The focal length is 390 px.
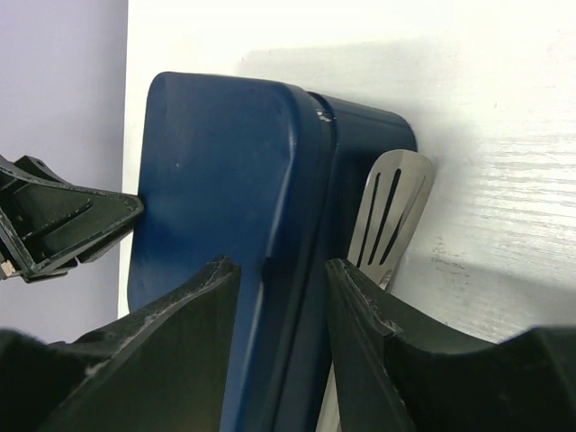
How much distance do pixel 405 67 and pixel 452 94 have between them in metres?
0.030

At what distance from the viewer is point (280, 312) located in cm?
14.9

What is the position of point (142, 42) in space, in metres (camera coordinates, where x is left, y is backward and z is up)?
(0.181, -0.481, 0.215)

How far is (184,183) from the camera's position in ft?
0.706

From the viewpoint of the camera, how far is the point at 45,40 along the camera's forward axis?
0.503 m

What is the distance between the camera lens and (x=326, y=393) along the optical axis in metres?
0.181

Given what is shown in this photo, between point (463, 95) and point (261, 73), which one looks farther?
point (261, 73)

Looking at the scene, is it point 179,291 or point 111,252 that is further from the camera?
point 111,252

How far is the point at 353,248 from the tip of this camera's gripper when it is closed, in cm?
3.1

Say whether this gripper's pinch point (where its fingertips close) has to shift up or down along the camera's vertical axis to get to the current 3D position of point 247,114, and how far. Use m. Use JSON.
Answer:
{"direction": "up", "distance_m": 0.060}

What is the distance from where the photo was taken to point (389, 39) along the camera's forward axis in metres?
0.191

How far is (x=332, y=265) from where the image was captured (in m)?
0.132

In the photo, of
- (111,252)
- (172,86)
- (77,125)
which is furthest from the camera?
(111,252)

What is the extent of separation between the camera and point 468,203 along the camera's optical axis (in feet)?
0.525

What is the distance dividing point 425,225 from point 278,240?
0.241ft

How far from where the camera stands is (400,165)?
15.7 centimetres

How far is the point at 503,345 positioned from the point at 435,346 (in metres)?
0.032

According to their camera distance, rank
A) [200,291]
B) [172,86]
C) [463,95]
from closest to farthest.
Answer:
[200,291]
[463,95]
[172,86]

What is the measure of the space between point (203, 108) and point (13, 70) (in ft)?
1.443

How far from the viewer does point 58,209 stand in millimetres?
266

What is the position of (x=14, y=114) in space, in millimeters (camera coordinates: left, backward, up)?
(351, -496, 130)

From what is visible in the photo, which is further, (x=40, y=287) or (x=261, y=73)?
(x=40, y=287)

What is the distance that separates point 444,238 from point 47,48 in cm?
55.9

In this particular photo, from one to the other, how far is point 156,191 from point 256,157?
12.5 centimetres

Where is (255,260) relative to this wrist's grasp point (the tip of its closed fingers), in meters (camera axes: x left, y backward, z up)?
(0.009, -0.001, 0.001)

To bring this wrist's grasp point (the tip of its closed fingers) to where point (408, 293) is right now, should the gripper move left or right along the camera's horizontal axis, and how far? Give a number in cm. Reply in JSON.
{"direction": "right", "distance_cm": 5.9}

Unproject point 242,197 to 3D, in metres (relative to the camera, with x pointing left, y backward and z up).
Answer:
(0.019, -0.161, 0.008)
